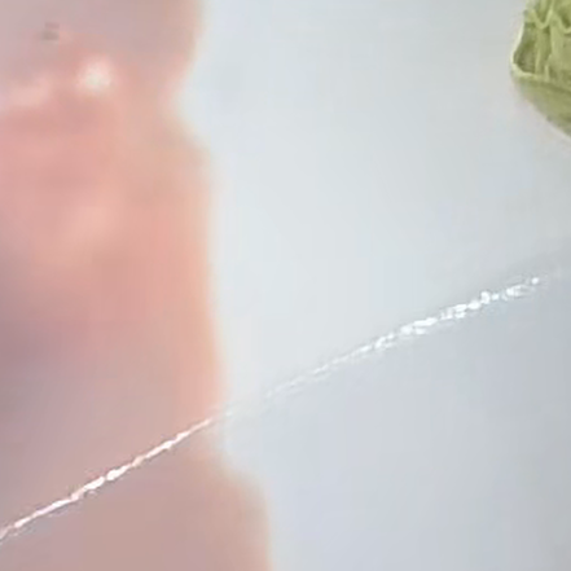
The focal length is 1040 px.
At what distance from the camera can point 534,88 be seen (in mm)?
463

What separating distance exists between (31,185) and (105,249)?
0.131ft

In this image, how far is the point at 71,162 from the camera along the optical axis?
439 mm

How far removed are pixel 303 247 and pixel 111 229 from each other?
81 mm

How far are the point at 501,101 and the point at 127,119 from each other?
0.543 feet

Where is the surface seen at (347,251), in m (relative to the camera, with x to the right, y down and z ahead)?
(0.028, -0.015, 0.457)

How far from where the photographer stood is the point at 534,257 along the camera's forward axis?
45.0cm

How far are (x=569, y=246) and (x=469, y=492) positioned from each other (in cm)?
11.5

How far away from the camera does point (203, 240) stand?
0.431m

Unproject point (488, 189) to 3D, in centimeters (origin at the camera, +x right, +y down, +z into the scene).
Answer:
(9.1, -4.3, 45.9)

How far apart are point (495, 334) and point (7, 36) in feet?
0.814

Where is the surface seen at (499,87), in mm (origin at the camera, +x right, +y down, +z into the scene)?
(98, -91, 464)

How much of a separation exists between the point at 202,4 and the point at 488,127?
0.142 meters

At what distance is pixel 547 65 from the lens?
46.0 cm

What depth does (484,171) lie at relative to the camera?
46.0cm

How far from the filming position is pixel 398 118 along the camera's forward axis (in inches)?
18.38

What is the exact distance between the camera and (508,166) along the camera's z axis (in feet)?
1.506

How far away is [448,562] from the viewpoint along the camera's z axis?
0.415 meters
